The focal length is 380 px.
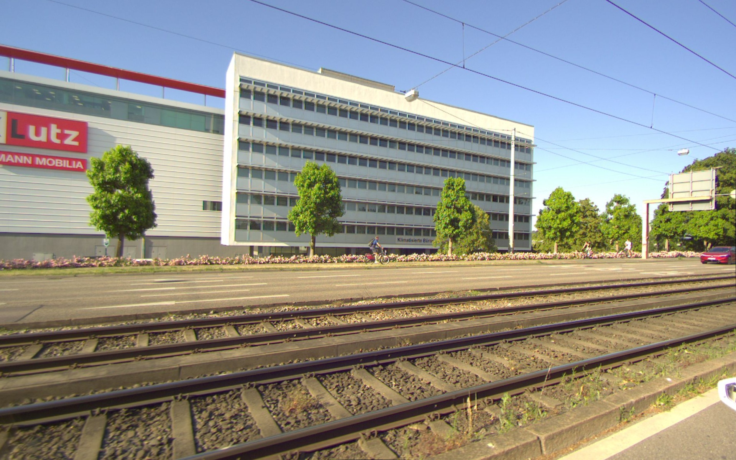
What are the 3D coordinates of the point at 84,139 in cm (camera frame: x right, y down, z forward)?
(-4241, -1324, 5598)

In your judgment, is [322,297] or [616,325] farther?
[322,297]

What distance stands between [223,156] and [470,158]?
42.8 m

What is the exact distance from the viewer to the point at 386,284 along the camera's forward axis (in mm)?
13045

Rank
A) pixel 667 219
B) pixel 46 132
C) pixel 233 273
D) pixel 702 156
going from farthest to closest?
pixel 702 156 → pixel 46 132 → pixel 667 219 → pixel 233 273

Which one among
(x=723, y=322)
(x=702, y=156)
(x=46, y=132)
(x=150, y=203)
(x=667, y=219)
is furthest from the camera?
(x=702, y=156)

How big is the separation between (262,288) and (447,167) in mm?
59653

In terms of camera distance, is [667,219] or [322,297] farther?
[667,219]

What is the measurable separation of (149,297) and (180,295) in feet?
2.38

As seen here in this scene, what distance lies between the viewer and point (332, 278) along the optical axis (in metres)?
14.8

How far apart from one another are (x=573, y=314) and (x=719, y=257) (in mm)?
36184

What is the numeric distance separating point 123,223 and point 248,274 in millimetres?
11878

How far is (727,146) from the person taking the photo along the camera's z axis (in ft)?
196

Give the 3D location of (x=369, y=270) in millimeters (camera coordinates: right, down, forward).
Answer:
(-52, 1778, 18589)

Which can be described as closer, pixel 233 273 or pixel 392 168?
pixel 233 273

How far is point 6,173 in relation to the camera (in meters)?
52.0

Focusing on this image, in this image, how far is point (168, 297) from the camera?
9772 millimetres

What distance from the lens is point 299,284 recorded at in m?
12.8

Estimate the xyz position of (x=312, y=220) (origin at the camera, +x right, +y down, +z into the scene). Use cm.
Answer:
(-415, -83, 2679)

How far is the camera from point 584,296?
10.2 m

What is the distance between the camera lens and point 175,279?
13747 mm

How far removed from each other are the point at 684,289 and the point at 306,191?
20707 mm

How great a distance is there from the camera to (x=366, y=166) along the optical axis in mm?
59725
